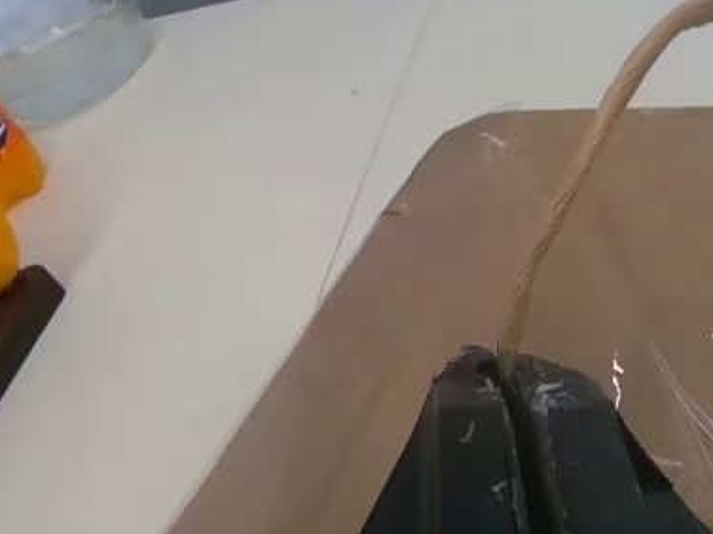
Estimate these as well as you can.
| closer to camera (pixel <431, 97> vs pixel <541, 436>) | pixel <541, 436> |
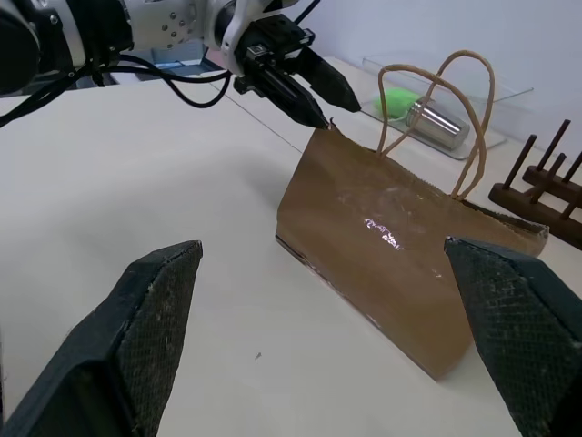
| closer to camera (pixel <446, 134> vs pixel <260, 201>) | pixel <260, 201> |
